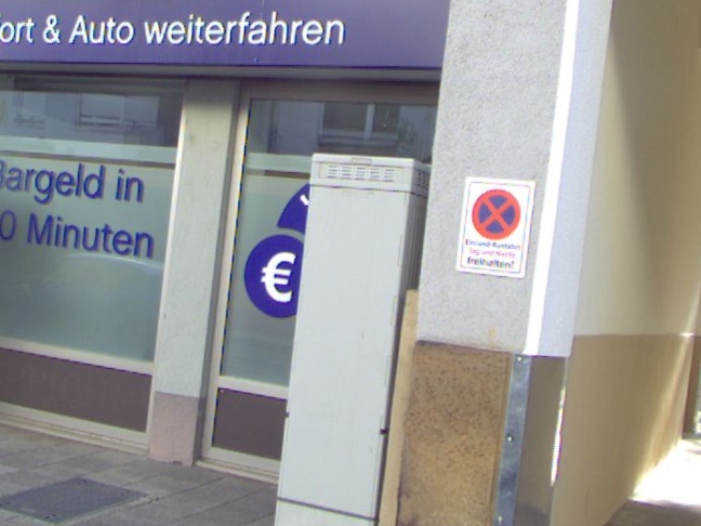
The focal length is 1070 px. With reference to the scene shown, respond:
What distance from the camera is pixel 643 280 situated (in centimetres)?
770

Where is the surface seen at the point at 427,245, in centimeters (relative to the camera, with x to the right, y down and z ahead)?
(34, -8, 502)

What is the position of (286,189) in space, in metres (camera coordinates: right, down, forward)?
(-0.43, -0.44, 6.80)

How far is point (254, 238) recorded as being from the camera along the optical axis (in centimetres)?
701

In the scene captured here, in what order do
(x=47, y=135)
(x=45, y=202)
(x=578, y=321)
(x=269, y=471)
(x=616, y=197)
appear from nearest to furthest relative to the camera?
(x=578, y=321), (x=616, y=197), (x=269, y=471), (x=45, y=202), (x=47, y=135)

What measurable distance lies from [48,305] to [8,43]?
2.71 m

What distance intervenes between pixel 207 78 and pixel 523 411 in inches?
128

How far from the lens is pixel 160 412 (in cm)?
688

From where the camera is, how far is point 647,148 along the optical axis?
23.6ft

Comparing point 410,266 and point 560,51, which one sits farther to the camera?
point 410,266

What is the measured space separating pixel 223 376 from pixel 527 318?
272cm

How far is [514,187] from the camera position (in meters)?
4.72

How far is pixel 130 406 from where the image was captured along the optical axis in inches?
280

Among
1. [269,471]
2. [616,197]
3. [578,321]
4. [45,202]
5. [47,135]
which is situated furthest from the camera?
[47,135]

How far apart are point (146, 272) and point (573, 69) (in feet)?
11.3

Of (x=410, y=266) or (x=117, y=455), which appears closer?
(x=410, y=266)

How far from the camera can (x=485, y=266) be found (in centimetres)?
475

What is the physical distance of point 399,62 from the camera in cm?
595

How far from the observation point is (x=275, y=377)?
22.2ft

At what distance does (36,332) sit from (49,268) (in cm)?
90

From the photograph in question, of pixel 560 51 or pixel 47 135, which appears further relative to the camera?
pixel 47 135

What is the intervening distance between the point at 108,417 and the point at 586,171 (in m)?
3.76

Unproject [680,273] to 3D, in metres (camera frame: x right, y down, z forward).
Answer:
(3.03, 0.10, 10.43)
